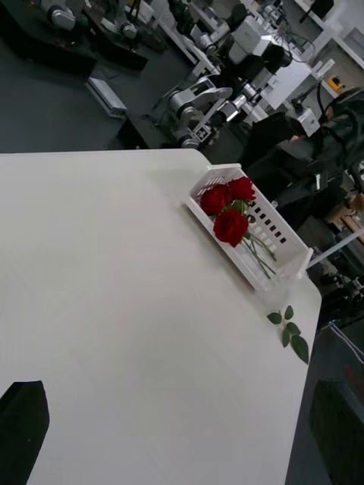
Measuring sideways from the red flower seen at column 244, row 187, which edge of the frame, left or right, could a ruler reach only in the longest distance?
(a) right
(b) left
b
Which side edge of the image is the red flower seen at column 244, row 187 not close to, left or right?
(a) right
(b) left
b
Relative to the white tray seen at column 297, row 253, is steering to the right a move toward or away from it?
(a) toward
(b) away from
a
